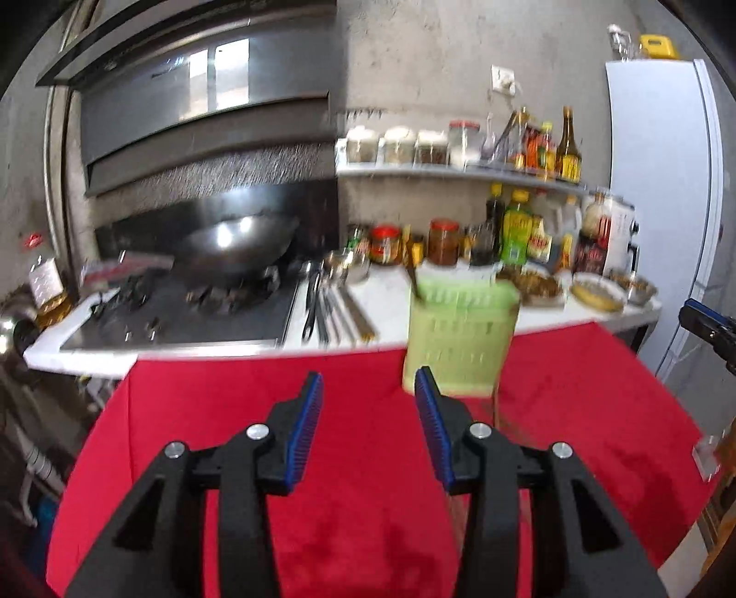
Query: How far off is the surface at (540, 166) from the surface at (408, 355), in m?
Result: Around 0.742 meters.
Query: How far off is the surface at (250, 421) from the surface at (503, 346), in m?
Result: Around 0.341 meters.
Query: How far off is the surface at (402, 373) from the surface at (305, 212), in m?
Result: Around 0.565 meters.
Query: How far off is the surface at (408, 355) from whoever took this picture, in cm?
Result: The camera is 37.0 centimeters from the surface at (408, 355).
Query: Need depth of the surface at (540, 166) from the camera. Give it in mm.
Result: Roughly 662 millimeters.
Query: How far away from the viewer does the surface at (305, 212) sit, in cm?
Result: Roughly 76.8 centimeters from the viewpoint.
